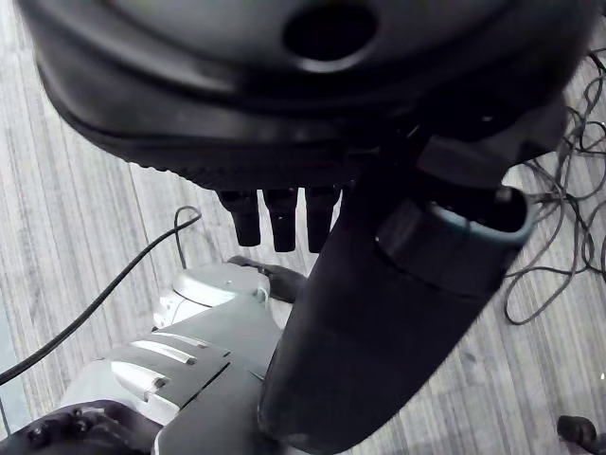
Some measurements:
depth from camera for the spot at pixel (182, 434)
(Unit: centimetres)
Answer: 10
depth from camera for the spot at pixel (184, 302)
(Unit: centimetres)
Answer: 24
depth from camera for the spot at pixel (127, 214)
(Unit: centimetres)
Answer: 62
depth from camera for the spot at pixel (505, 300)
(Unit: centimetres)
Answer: 70
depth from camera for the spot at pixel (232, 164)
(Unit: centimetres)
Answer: 8
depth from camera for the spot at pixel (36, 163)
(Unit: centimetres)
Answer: 60
